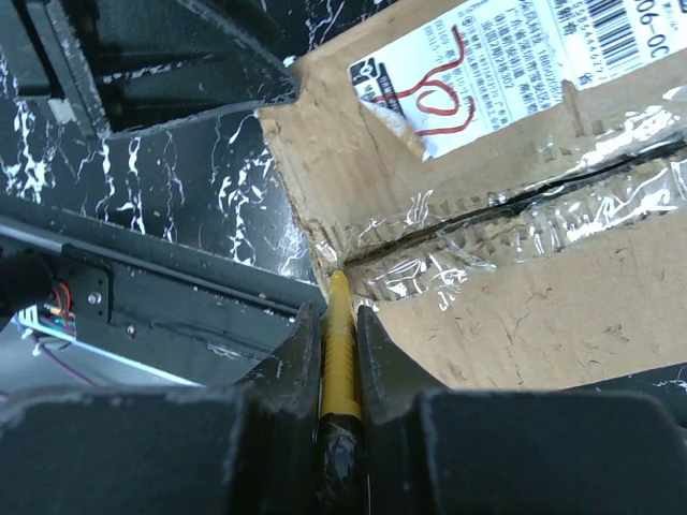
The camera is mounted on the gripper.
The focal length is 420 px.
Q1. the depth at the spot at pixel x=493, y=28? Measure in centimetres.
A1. 15.8 cm

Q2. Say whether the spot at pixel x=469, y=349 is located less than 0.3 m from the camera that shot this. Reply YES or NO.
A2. YES

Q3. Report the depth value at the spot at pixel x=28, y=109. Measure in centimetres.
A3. 44.4 cm

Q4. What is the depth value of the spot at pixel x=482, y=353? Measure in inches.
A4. 7.9 in

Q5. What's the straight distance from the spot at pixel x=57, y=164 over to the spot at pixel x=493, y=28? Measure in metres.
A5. 0.477 m

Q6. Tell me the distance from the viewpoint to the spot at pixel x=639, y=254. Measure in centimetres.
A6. 17.7 cm

